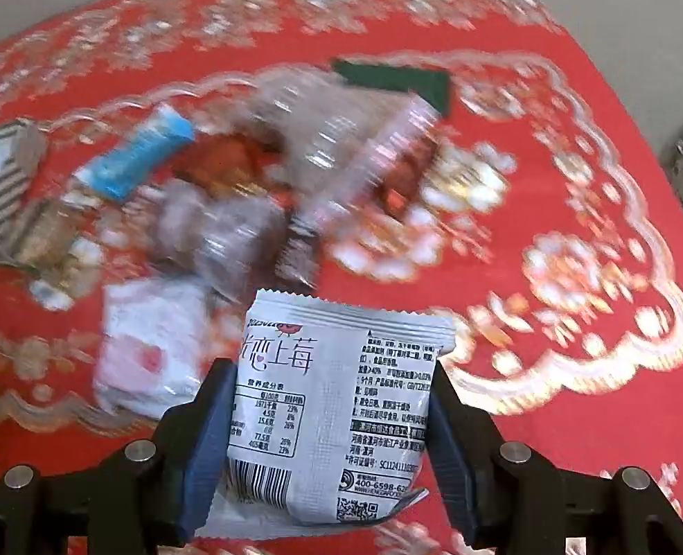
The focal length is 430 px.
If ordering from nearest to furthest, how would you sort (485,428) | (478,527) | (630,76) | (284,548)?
(478,527)
(485,428)
(284,548)
(630,76)

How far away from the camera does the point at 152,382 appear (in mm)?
178

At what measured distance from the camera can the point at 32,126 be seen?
0.871 feet

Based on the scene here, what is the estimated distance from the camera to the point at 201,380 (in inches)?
7.23

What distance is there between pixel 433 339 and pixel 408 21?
350mm

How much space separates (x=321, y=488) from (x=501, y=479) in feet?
0.145

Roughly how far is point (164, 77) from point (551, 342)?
362 millimetres

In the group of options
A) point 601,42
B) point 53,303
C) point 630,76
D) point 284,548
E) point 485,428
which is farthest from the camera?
point 630,76

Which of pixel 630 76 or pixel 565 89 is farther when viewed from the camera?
pixel 630 76

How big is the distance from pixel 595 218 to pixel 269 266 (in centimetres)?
19.7

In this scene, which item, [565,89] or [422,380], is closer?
[422,380]

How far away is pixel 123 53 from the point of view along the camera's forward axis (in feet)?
1.187

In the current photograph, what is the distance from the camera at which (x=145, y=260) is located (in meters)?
0.234

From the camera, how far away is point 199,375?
18.5 cm

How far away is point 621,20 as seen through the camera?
1.829 ft

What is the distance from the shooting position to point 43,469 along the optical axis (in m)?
0.174

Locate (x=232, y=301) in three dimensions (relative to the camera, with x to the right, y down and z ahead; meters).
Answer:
(-0.053, 0.012, 0.203)

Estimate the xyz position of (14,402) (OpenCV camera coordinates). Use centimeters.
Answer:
(-19.5, 7.6, 19.2)

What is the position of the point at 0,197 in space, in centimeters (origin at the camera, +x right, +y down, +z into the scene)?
(-25.3, -5.8, 23.8)

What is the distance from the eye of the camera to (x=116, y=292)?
0.705ft

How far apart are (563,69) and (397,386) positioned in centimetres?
34.1

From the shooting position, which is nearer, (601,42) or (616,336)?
(616,336)

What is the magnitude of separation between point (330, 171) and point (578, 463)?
7.49 inches
